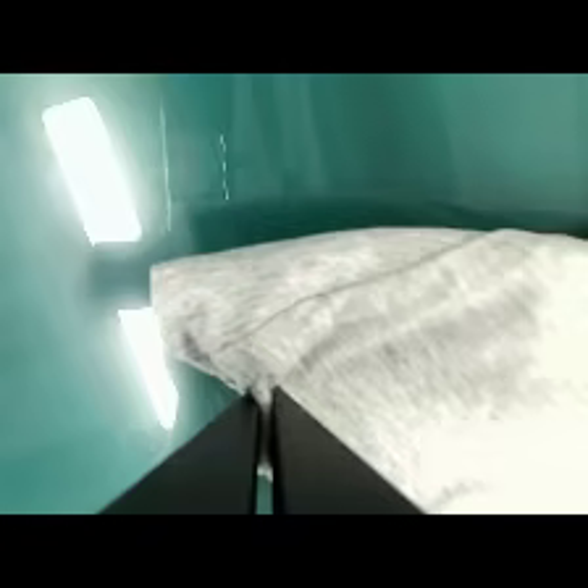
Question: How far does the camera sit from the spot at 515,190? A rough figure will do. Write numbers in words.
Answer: nineteen centimetres

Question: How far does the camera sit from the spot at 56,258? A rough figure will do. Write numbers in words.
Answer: twenty centimetres

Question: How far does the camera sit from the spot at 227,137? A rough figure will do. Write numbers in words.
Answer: nineteen centimetres

